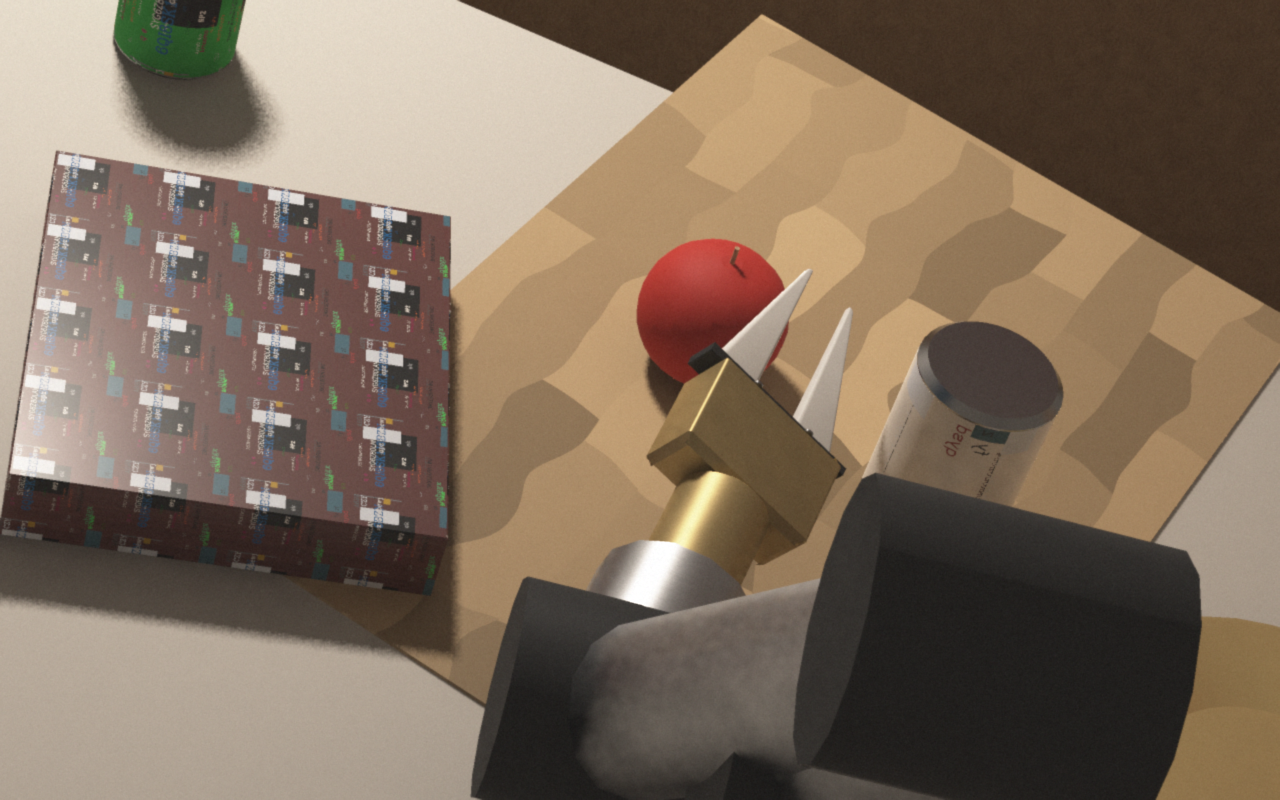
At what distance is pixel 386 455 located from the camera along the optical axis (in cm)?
148.0

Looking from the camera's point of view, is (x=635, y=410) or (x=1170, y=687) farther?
(x=635, y=410)

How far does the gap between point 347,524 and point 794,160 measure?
0.447m

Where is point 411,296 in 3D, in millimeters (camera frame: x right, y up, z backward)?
(-113, 51, -1561)

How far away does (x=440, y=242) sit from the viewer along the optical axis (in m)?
1.595

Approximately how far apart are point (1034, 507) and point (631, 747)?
44.7 cm

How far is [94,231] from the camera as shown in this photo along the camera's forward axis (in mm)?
1537

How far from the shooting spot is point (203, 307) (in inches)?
59.80

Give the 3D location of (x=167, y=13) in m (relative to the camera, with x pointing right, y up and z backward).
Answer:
(-0.248, 0.203, -1.664)

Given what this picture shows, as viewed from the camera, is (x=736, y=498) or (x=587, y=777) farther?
(x=736, y=498)

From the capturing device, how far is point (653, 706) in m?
1.206

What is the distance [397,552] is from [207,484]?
9.2 cm

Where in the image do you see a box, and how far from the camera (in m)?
(236, 377), 1.491 m

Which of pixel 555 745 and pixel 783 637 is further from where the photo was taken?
pixel 555 745

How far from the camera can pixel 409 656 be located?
1.451m

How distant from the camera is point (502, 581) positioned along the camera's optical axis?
1.497 metres

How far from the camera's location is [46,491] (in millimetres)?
1420

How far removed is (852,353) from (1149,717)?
708 mm
